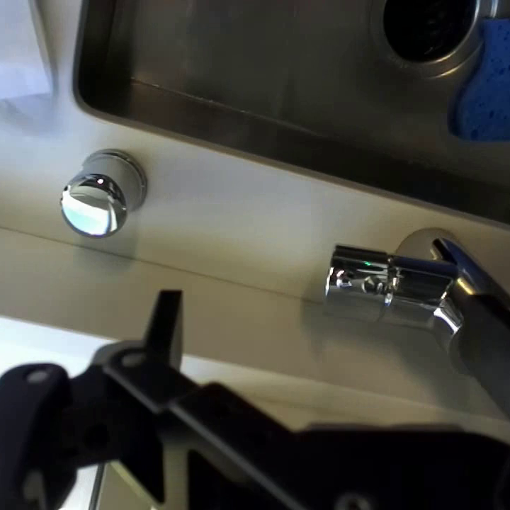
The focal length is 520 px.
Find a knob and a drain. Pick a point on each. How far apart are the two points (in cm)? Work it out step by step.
Knob: pixel (105, 192), depth ≈ 31.1 cm
Drain: pixel (426, 23), depth ≈ 48.5 cm
Offset across the image ≈ 31.6 cm
Depth offset = 48.5 - 31.1 = 17.4 cm
Total distance = √(offset across the image² + depth offset²) = √(31.6² + 17.4²) = 36.1 cm
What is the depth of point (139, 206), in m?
0.359
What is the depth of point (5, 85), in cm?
29.4
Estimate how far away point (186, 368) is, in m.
0.314
